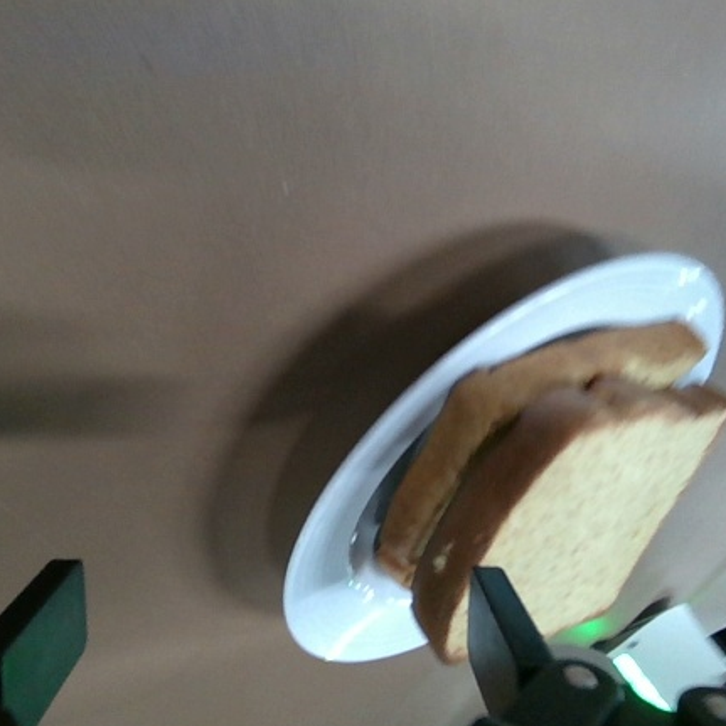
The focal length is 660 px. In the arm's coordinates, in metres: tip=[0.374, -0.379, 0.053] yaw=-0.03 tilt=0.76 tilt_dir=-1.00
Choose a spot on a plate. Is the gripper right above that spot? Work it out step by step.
Plate: pixel (347, 568)
Going straight down, the gripper lands at: (188, 436)
Offset right in the image ≈ 0.044 m
Offset up in the image ≈ -0.075 m
Image right, in the arm's axes = (cos(yaw), sin(yaw)) = (cos(-0.03), sin(-0.03)) = (1.000, -0.030)
Image up, in the arm's axes = (-sin(yaw), cos(yaw)) = (0.030, 1.000)
Move = offset right × image right + offset up × image up = 0.044 × (1.000, -0.030) + (-0.075) × (0.030, 1.000) = (0.042, -0.076) m
Target = tip + move = (0.374, -0.379) + (0.042, -0.076) = (0.416, -0.455) m
Length of the move = √(0.042² + (-0.076)²) = 0.087 m
Lined up (within 0.02 m)? 0.087 ≥ 0.02, so no
